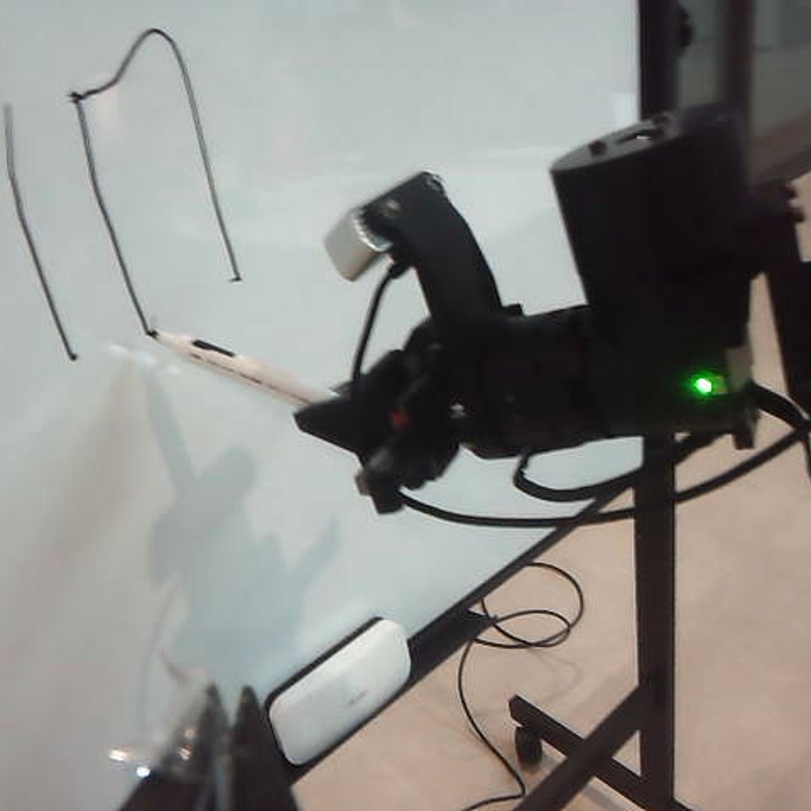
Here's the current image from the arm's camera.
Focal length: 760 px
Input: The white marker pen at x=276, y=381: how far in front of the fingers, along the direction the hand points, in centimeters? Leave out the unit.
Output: 28.5
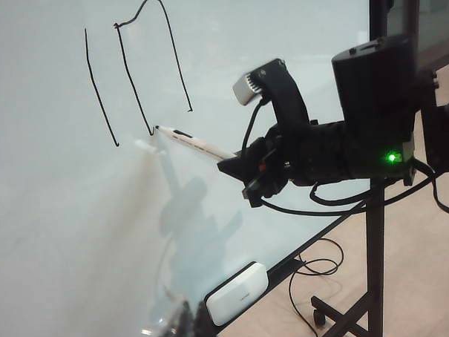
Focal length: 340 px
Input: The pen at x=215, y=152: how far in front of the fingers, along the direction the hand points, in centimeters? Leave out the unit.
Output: 30.2
